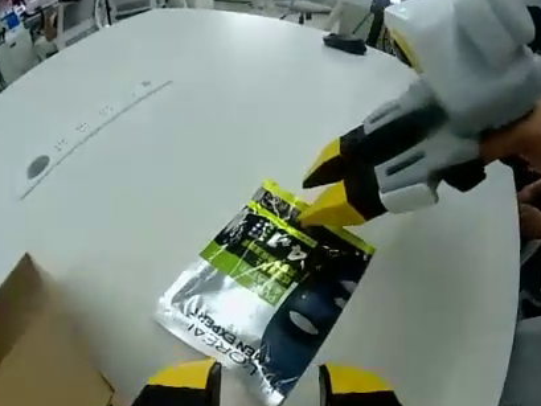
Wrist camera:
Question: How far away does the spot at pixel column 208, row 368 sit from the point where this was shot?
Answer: About 0.093 m.

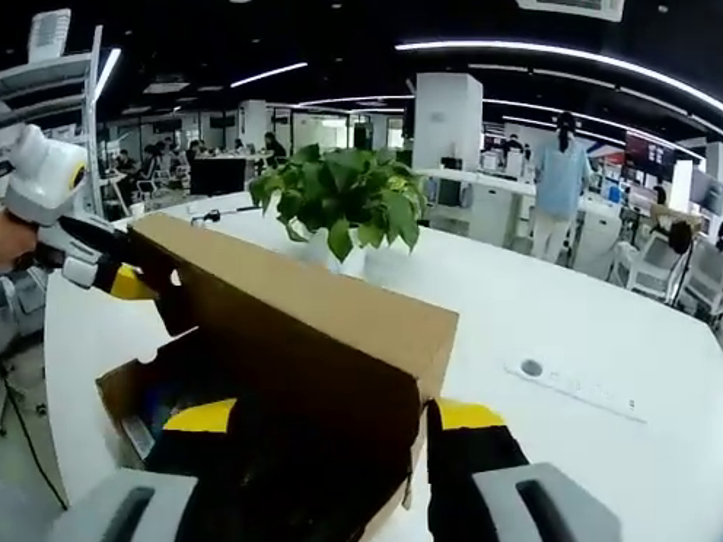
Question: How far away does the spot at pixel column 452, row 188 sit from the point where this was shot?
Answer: About 4.751 m.

